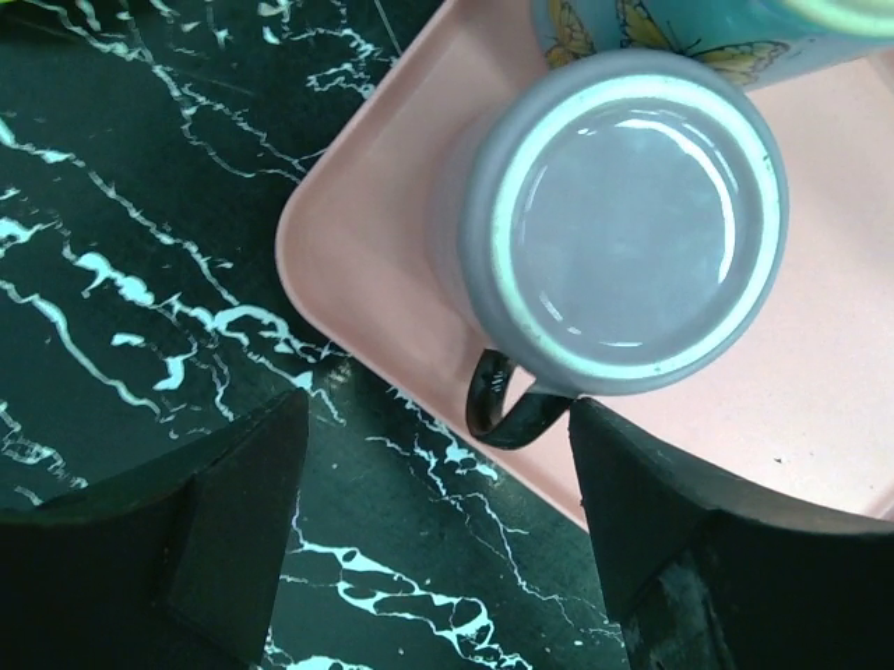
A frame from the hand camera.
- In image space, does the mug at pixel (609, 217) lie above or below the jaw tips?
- Above.
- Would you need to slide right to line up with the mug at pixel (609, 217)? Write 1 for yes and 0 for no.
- 1
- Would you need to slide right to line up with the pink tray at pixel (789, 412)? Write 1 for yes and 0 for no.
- 1
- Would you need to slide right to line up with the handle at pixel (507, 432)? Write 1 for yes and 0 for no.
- 1
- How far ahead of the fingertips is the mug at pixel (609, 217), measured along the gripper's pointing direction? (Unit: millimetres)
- 21 mm.
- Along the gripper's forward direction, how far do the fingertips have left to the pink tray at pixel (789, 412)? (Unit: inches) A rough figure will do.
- 2 in.
